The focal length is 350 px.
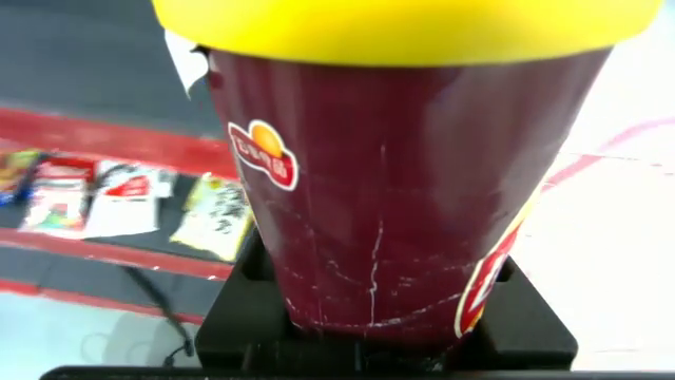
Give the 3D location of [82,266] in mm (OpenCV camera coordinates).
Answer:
(-773, 232, 1061)

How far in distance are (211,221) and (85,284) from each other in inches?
25.67

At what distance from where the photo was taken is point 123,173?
0.71 metres

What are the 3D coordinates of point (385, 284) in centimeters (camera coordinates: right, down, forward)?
(0.9, 1.6, 6.1)

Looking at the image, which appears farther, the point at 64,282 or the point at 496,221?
the point at 64,282

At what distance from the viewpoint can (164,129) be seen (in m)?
0.31

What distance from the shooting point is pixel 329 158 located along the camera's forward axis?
48 millimetres

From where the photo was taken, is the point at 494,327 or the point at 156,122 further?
the point at 156,122

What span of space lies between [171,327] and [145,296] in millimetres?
123

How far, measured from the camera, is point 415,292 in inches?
2.43

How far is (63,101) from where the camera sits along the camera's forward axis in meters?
0.32

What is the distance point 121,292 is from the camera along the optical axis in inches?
40.72

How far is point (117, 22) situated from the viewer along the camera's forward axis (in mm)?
391

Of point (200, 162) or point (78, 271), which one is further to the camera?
point (78, 271)

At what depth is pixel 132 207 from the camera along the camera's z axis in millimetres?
695

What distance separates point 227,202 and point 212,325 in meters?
0.67

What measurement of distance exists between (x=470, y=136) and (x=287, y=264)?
0.04 meters

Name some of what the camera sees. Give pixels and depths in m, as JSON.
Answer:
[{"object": "held can", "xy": [390, 157], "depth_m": 0.046}]
